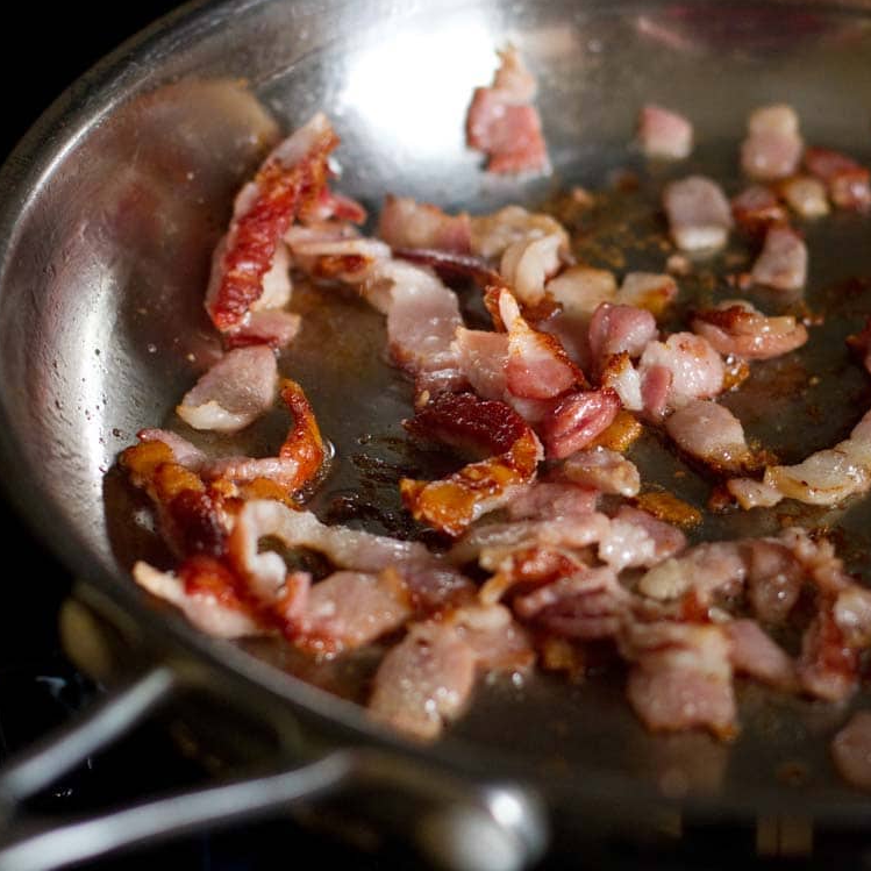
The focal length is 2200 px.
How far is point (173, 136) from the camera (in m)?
0.45
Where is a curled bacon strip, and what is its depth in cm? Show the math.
Location: (479, 475)
Endpoints: (432, 526), (504, 404)
Size in pixels = √((504 − 432)² + (526 − 404)²) = 142 px
True size ≈ 2.6 cm
Depth = focal length × true size / size in pixels = 2200 × 2.6 / 142 = 40.3 cm
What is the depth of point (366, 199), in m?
0.48
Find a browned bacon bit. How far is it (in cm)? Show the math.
Location: (265, 221)
Endpoints: (215, 325), (321, 115)
Size in pixels = √((321 − 215)² + (325 − 115)²) = 235 px
True size ≈ 4.8 cm
Depth = focal length × true size / size in pixels = 2200 × 4.8 / 235 = 44.9 cm
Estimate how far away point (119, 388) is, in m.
0.42
